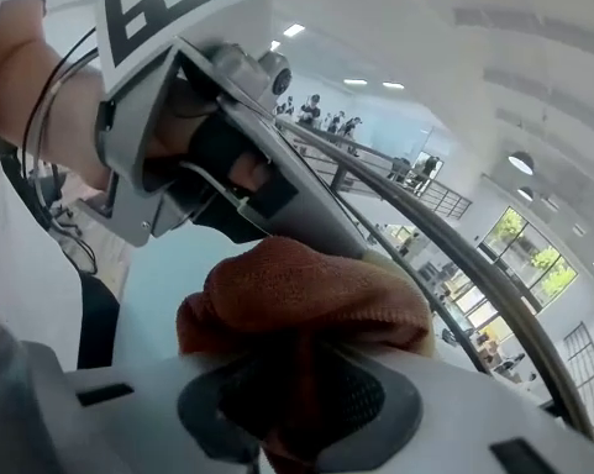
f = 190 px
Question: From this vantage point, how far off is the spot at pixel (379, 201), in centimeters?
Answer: approximately 365.9 centimeters

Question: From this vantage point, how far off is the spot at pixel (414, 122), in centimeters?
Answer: approximately 435.2 centimeters

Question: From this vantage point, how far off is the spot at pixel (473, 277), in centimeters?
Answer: approximately 44.2 centimeters

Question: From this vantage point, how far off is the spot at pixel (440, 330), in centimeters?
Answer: approximately 443.9 centimeters

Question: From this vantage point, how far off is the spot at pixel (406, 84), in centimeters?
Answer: approximately 219.7 centimeters

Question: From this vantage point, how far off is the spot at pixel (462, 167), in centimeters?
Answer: approximately 413.9 centimeters

